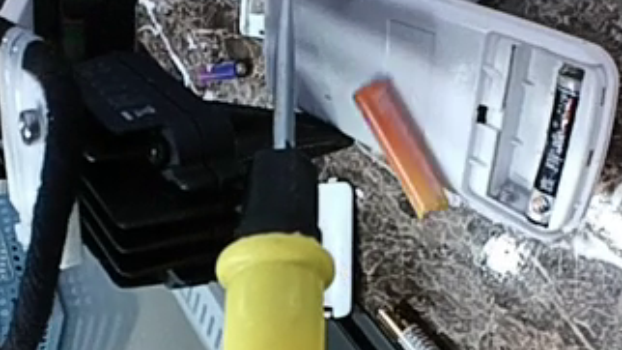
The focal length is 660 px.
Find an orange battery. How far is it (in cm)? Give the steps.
Location: (379, 101)
Edge pixels: (368, 83), (437, 209)
Size in pixels = √((437 - 368)² + (209 - 83)²) = 144 px
Physical size ≈ 4.2 cm
Distance from the camera = focal length · physical size / size in pixels = 660 · 4.2 / 144 = 19.2 cm
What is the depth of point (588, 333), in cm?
19.5
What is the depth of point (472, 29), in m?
0.161
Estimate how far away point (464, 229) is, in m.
0.237
